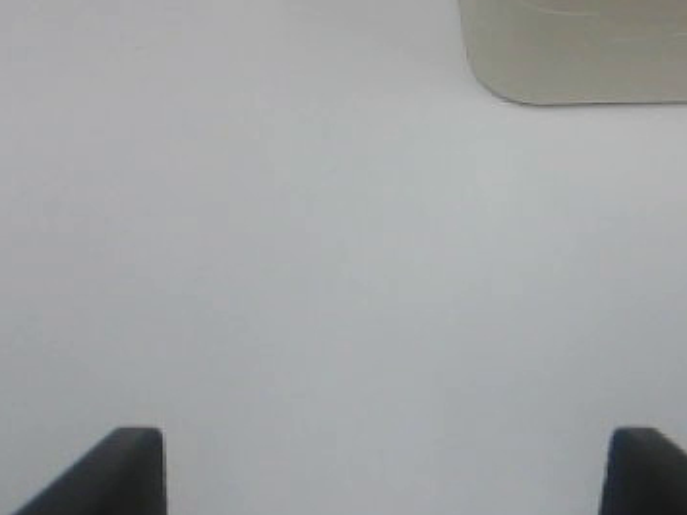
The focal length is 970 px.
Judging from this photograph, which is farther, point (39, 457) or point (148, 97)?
point (148, 97)

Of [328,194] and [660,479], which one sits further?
[328,194]

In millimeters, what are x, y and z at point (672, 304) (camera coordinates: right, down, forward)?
(137, 20, 398)

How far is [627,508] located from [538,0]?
318 mm

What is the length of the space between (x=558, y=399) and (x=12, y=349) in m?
0.21

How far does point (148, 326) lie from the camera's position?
0.39m

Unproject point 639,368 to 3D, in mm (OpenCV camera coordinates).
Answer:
(118, 44, 381)

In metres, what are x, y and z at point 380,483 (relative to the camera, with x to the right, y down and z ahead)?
(0.014, 0.082, 0.355)

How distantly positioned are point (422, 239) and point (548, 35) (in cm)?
10.3

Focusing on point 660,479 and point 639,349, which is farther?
point 639,349

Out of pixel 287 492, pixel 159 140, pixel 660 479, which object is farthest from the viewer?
pixel 159 140

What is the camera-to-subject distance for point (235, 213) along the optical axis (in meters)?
0.42

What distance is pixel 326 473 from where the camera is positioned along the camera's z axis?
357mm

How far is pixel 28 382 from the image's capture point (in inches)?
14.90

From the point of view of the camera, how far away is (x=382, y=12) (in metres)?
0.50

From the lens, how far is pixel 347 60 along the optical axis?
0.48 meters

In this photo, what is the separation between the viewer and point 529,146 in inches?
17.65

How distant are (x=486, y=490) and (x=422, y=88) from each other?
20.4cm

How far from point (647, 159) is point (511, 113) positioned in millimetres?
67

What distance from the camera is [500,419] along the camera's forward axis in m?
0.37

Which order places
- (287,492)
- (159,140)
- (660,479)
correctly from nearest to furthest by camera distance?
(660,479) → (287,492) → (159,140)

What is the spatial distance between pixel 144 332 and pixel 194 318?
20 mm

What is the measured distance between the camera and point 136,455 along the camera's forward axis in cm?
10.7
